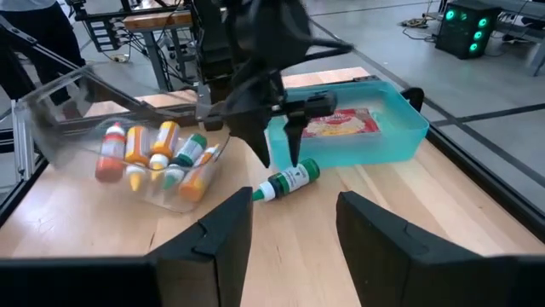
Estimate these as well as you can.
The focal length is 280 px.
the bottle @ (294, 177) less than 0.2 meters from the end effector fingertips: no
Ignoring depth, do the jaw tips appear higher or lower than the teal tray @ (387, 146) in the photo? lower
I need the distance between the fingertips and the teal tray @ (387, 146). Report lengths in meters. 0.377 meters
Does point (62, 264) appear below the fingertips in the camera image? yes
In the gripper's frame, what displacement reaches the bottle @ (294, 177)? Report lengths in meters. 0.022 meters right; 0.124 meters down; 0.276 meters forward
